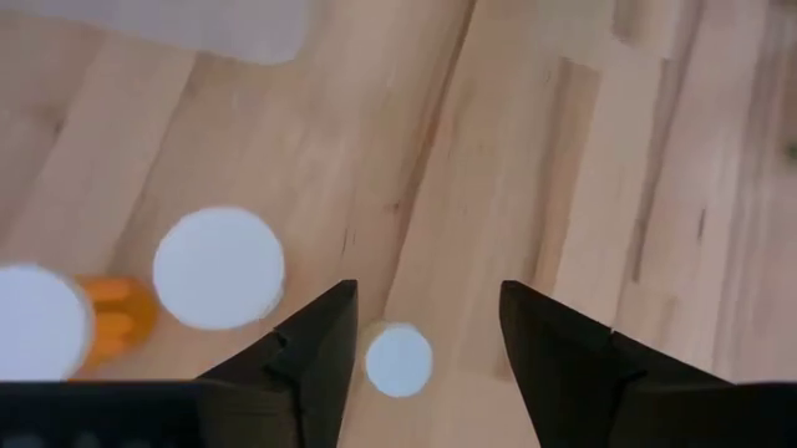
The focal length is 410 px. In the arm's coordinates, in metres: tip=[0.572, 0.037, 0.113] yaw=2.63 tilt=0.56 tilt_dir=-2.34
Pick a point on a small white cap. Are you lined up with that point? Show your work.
Small white cap: pixel (399, 361)
Going straight down, the gripper lands at: (382, 299)
Error right in the picture ~ -0.001 m
Error up in the picture ~ -0.025 m
Picture right, in the arm's axes = (cos(yaw), sin(yaw)) = (cos(2.63), sin(2.63)) = (-0.872, 0.490)
Picture up, in the arm's axes = (-sin(yaw), cos(yaw)) = (-0.490, -0.872)
Move = error right * picture right + error up * picture up = -0.001 * (-0.872, 0.490) + (-0.025) * (-0.490, -0.872) = (0.013, 0.021) m
Goal = tip + move = (0.572, 0.037) + (0.013, 0.021) = (0.585, 0.058) m
Length of the move = sqrt(0.013**2 + 0.021**2) = 0.025 m
Lined up (within 0.02 m)? 0.025 >= 0.02, so no
